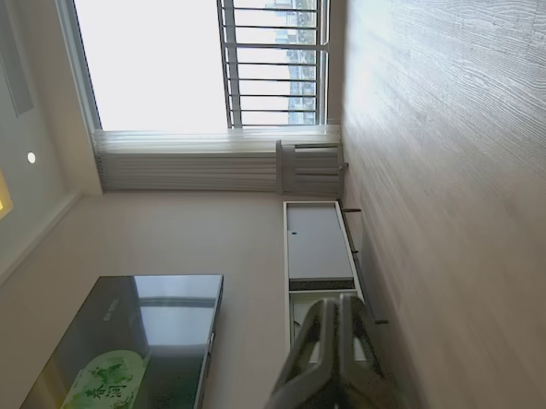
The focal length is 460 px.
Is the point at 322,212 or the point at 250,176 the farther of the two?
the point at 250,176

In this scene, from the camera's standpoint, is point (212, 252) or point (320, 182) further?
point (320, 182)

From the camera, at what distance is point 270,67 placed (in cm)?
409.0

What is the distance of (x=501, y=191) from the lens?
3.228 ft

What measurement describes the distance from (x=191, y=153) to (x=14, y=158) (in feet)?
4.251

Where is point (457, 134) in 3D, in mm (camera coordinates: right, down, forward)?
(524, -200, 1256)

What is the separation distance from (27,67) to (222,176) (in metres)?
1.781

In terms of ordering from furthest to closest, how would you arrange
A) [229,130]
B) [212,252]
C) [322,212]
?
[229,130] > [212,252] > [322,212]

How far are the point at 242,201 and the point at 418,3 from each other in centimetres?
250.3

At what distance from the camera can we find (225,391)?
6.963 ft

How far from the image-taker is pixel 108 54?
4352 millimetres

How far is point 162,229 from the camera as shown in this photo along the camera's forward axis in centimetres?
360.8

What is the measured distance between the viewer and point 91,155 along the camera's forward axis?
430.1cm

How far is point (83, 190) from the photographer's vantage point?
14.502ft

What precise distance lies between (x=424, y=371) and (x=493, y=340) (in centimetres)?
66.1

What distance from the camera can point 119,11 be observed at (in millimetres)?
4204

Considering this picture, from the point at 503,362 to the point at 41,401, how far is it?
1.946 meters

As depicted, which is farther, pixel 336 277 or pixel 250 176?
pixel 250 176

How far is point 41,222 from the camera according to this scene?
12.854 feet

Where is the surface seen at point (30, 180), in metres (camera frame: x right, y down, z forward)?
(-1.897, -0.178, 3.878)

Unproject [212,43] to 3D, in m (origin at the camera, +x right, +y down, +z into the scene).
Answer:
(-0.514, -1.392, 4.177)

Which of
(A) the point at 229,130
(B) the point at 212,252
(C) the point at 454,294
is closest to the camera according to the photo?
(C) the point at 454,294

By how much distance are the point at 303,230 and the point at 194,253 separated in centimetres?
101.2
